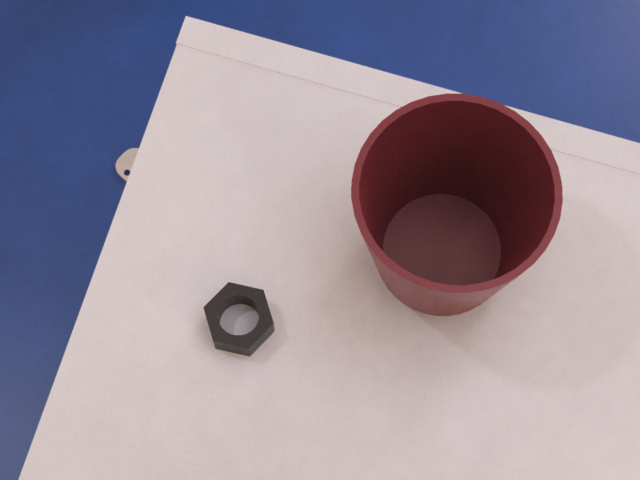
Question: I want to know how far the cup at (454,200) is from the camera. Tell me briefly.
Answer: Approximately 26.2 in.

Question: Kindly provide the distance between the nut at (230,299) and the cup at (454,200). Answer in a sentence.
Answer: It's about 4.1 in.

Question: i need the depth for the nut at (230,299)
Tell me briefly.
Answer: Roughly 25.5 in from the viewpoint.

Question: From the camera's point of view, which is nearer: the point at (290,40) or the point at (232,246)? Answer in a sentence.
Answer: That's the point at (232,246).

Question: Which one's nearer, the point at (59,2) or the point at (365,325)? Answer in a sentence.
Answer: The nearer one is the point at (365,325).

Question: How far from the point at (190,384) is the point at (59,2)? Answer in a sentence.
Answer: The distance is about 16.9 in.

Question: How far off is the point at (418,469) from whoever took this picture? Tell me briefly.
Answer: Depth: 25.0 in.

